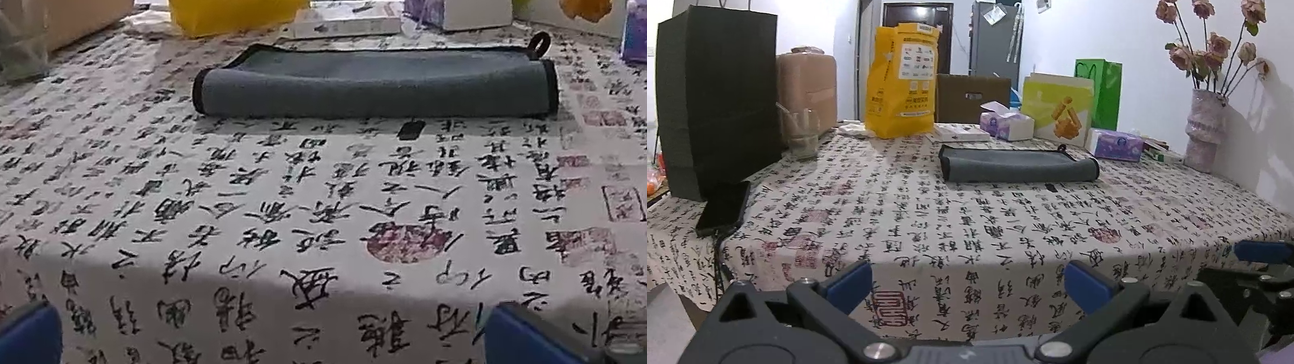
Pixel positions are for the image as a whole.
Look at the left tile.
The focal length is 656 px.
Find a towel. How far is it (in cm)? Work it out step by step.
Location: (376, 82)
Edge pixels: (192, 88), (557, 74)
Size in the image = sqrt((557 - 192)^2 + (88 - 74)^2) = 365 px
Actual size ≈ 29.5 cm
Depth = focal length * actual size / size in the image = 656 * 29.5 / 365 = 53.0 cm
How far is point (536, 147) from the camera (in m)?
0.43
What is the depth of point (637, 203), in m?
0.34
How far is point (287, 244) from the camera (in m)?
0.34
